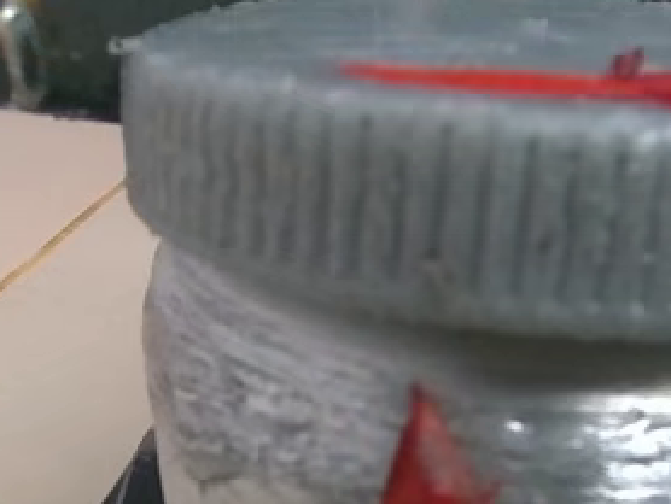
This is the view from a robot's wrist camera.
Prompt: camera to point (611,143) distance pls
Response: 5.1 cm

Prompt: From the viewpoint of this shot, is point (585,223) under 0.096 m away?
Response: Yes

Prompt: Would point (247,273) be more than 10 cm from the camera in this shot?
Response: No

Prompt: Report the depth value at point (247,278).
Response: 5.7 cm

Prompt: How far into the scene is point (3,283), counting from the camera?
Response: 44.3 cm

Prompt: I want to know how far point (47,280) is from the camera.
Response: 44.7 cm

